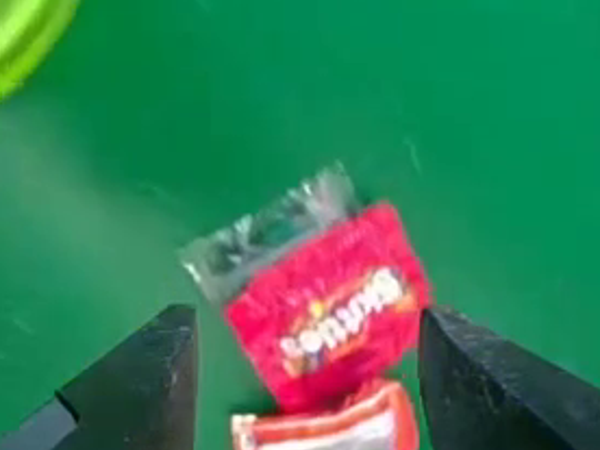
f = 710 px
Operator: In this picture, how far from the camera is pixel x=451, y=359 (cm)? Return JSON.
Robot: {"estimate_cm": 9.2}
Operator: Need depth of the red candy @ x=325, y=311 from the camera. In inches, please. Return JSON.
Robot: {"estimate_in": 11.9}
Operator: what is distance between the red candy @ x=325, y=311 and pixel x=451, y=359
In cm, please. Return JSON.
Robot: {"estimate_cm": 21.1}
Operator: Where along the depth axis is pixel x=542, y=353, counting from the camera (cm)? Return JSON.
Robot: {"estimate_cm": 34.1}
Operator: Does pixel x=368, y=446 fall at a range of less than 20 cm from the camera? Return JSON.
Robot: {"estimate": false}
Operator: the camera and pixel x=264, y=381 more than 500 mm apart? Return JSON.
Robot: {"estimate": false}
